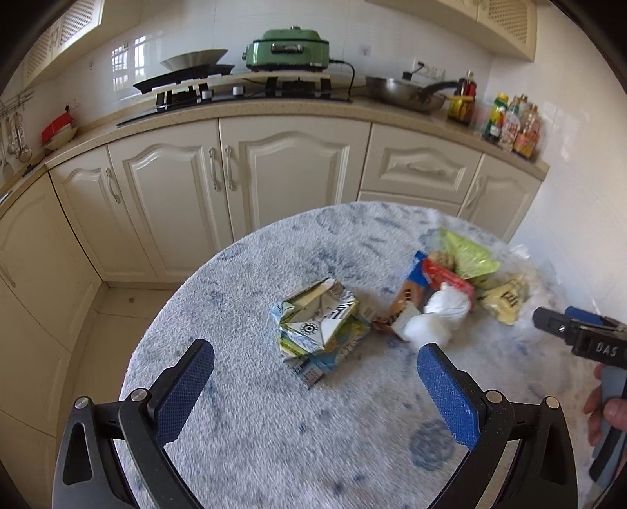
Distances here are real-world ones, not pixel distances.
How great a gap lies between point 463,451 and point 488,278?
199mm

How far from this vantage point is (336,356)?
158 millimetres

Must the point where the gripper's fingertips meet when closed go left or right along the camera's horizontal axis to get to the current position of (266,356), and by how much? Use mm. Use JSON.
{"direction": "left", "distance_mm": 33}

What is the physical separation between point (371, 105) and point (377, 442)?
74.6 centimetres

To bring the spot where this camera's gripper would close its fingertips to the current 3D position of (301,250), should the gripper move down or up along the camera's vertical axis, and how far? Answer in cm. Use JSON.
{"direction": "up", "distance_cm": 5.7}

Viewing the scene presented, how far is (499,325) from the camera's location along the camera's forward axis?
0.191 metres

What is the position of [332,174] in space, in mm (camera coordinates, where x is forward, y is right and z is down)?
(643, 52, -275)

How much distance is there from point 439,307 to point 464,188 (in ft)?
2.365

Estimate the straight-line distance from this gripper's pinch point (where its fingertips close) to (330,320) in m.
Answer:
0.029

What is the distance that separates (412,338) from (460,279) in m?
0.092

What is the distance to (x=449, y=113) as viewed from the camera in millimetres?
813

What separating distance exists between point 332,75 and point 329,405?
116.7 cm

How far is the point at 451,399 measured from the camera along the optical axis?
72mm

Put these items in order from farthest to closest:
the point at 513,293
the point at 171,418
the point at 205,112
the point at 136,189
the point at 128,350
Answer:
the point at 128,350 > the point at 136,189 > the point at 205,112 > the point at 513,293 > the point at 171,418

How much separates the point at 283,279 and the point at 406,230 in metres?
0.164

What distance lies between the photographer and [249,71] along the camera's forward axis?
0.504 meters

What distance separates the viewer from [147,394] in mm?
62

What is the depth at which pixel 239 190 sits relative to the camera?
0.655 metres

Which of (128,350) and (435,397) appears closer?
(435,397)

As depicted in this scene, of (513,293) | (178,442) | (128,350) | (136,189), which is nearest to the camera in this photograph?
(178,442)

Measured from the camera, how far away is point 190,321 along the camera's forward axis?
0.174 metres

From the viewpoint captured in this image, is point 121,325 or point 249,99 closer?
point 249,99

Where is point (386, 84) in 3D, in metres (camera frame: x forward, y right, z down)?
(0.610, 0.243, -0.631)

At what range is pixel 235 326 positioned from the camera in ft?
0.580

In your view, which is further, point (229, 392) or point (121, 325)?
point (121, 325)

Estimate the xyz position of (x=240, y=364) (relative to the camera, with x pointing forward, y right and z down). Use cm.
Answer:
(15.7, -5.1, 6.3)

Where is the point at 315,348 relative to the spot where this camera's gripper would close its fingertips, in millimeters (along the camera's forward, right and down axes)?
(13, 1, 11)
